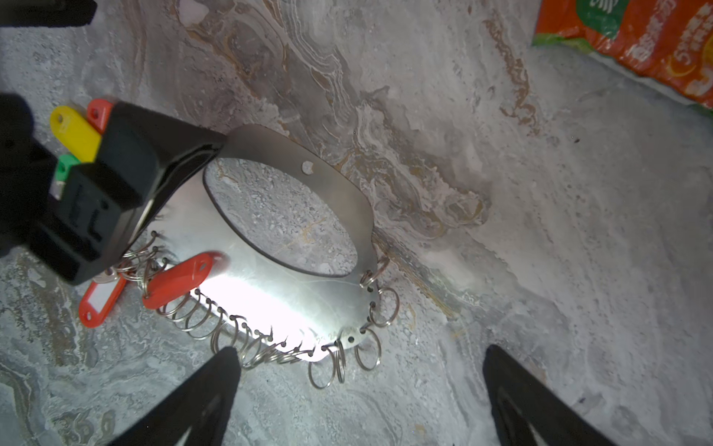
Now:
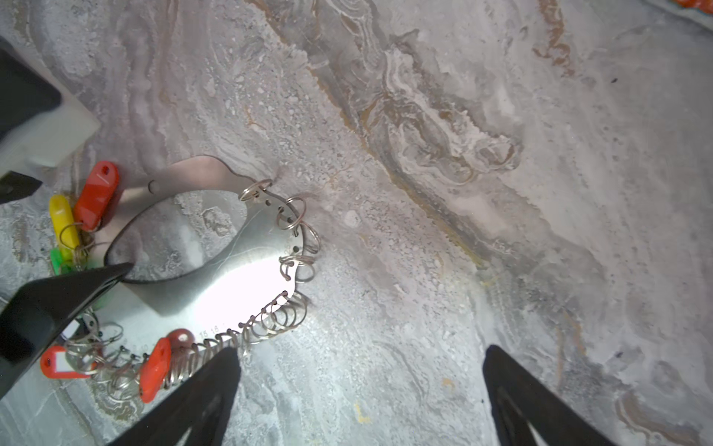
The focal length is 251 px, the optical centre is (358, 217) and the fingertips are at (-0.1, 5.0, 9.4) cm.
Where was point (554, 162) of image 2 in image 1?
[521, 218]
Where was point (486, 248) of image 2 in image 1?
[456, 300]
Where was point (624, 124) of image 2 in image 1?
[586, 182]
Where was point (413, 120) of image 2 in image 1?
[384, 175]
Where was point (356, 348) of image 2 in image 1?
[330, 396]
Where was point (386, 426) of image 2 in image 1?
out of view
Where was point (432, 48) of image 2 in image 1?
[402, 105]
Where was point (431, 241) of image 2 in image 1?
[403, 293]
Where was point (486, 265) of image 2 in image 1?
[456, 316]
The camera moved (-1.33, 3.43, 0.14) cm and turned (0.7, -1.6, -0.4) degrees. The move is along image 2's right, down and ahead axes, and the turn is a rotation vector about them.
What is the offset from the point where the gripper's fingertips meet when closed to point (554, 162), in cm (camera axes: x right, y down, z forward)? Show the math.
Same point in image 1: (521, 218)
Lens distortion: small
Without the rotation = (521, 218) rotated by (-0.7, 1.6, 0.4) degrees = (531, 222)
Shift in y = 222 - 162 = 60 px
Pixels from centre = 222 - 217 = 5 px
Depth = (focal length * move down - pixels from centre * move ahead) / shift = (251 * 3.43 - 5 * 0.14) / 60 = (860.93 - 0.7) / 60 = 860.23 / 60 = 14.3 cm
Right of the camera: about 11.2 cm
Down from the camera: about -2.9 cm
From the fingertips = (right, down, depth) - fingertips = (11.2, -2.9, 14.3) - (-0.1, 5.0, 9.4) = (11.3, -7.9, 4.9) cm
Would closing now pinch that exact spot? no
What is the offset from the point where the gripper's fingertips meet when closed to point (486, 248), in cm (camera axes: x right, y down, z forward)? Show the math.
Same point in image 1: (456, 300)
Lens distortion: small
Without the rotation = (456, 300) rotated by (-0.7, 1.6, 0.4) degrees = (464, 305)
Shift in y = 305 - 248 = 57 px
Pixels from centre = 305 - 217 = 88 px
Depth = (focal length * move down - pixels from centre * move ahead) / shift = (251 * 3.43 - 88 * 0.14) / 57 = (860.93 - 12.32) / 57 = 848.61 / 57 = 14.9 cm
Right of the camera = (x - centre x) * depth / focal length = (486 - 358) * 14.9 / 251 = 7.6 cm
Down from the camera = (y - centre y) * depth / focal length = (248 - 217) * 14.9 / 251 = 1.8 cm
From the fingertips = (right, down, depth) - fingertips = (7.6, 1.8, 14.9) - (-0.1, 5.0, 9.4) = (7.7, -3.2, 5.5) cm
Would closing now pinch that exact spot? no
